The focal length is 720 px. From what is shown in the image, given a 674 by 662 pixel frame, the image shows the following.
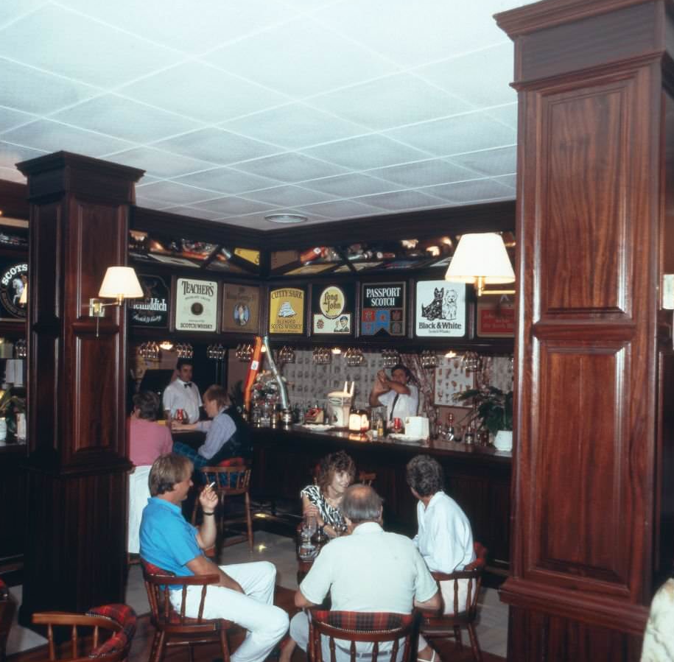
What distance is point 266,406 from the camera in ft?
26.7

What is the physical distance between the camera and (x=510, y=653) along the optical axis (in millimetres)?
2627

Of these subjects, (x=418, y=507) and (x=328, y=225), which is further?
(x=328, y=225)

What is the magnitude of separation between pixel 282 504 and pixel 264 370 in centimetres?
201

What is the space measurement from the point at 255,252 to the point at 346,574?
5.71 m

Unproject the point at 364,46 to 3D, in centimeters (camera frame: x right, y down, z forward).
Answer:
(11, -119, 300)

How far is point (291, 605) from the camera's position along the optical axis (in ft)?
17.0

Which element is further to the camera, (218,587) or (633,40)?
(218,587)

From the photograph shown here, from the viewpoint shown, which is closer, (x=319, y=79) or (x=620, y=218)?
(x=620, y=218)

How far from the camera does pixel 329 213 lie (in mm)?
7018

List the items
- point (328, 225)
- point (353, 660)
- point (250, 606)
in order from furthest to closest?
point (328, 225) > point (250, 606) > point (353, 660)

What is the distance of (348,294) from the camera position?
7994 millimetres

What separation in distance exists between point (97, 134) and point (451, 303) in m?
3.97

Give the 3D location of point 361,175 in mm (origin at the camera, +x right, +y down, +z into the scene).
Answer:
(179, -1147, 5311)

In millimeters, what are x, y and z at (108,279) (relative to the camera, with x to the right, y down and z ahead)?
(-1513, -342, 4742)

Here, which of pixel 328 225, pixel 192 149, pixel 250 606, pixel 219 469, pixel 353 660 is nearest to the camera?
pixel 353 660

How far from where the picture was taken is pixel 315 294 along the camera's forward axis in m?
8.29

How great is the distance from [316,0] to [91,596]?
160 inches

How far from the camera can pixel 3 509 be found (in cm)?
566

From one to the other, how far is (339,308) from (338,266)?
1.58 ft

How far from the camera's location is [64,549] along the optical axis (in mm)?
4748

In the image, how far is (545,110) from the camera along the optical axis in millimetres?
2596

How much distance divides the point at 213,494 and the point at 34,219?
237 centimetres
